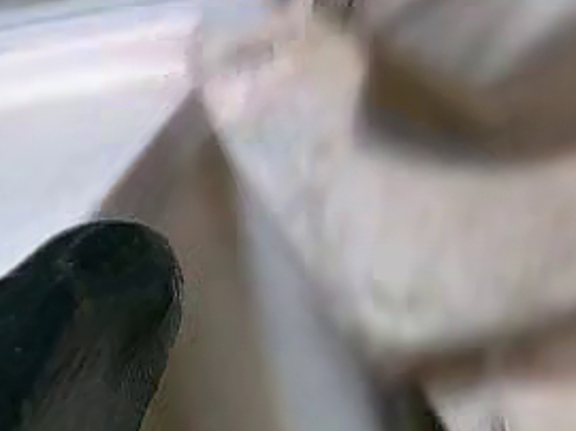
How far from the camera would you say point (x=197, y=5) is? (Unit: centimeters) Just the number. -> 55.9
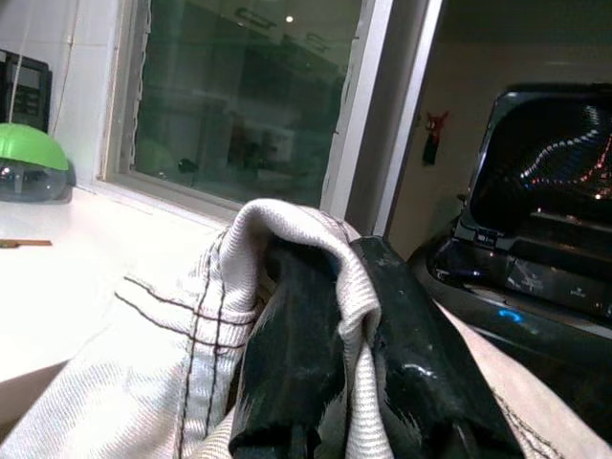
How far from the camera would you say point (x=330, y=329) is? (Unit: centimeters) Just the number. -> 6.2
